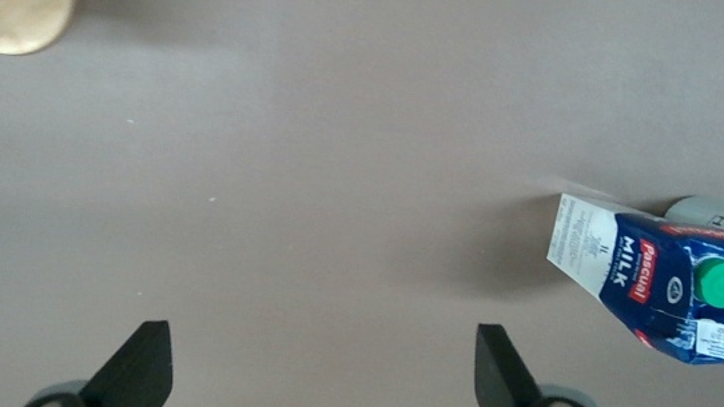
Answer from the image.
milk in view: yes
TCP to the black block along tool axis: no black block visible
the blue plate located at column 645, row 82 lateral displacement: not in this picture
